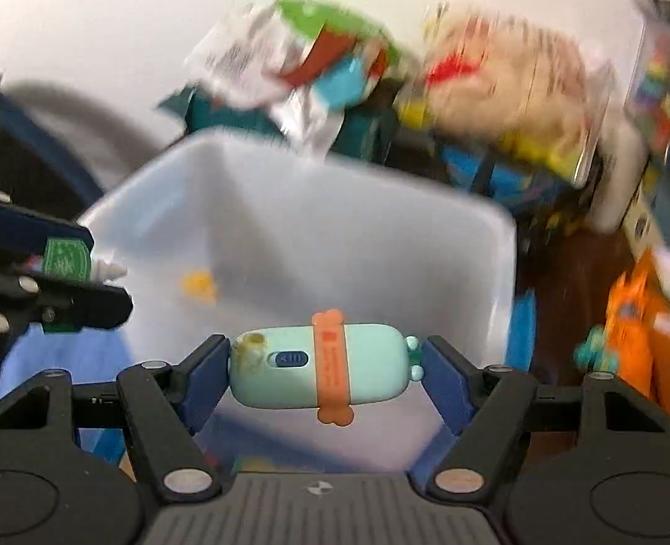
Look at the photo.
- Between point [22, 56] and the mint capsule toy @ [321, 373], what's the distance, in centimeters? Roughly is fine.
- About 113 cm, straight-line.
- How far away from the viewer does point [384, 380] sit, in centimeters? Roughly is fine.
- About 13 cm from the camera.
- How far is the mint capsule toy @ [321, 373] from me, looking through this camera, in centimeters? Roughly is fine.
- It's about 13 cm away.
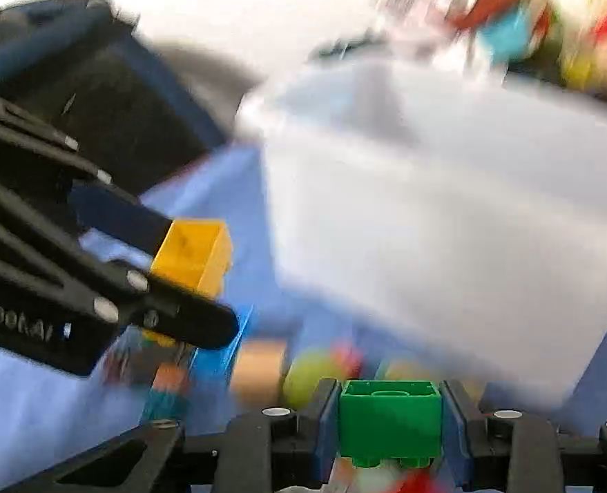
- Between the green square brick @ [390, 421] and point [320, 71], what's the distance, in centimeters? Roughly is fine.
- About 31 cm, straight-line.
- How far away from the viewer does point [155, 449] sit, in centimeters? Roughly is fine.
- About 8 cm from the camera.
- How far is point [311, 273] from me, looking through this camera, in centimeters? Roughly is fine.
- It's about 36 cm away.
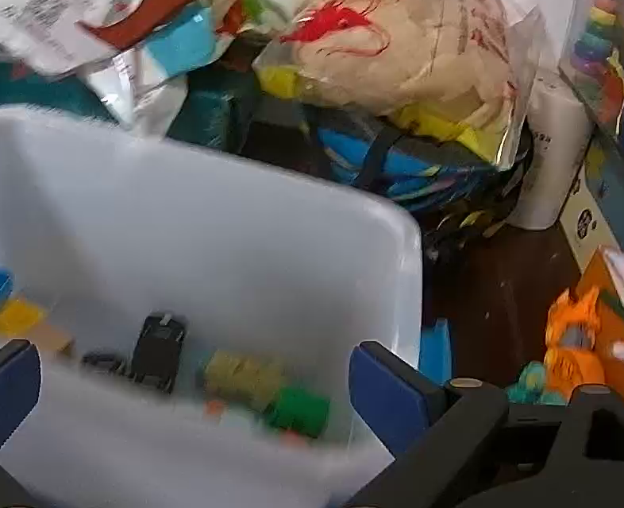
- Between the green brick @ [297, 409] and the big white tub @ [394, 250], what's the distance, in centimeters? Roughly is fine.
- About 11 cm, straight-line.
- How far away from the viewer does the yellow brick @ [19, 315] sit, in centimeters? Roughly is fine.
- About 34 cm from the camera.
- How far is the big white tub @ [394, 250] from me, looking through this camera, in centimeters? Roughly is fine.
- It's about 31 cm away.
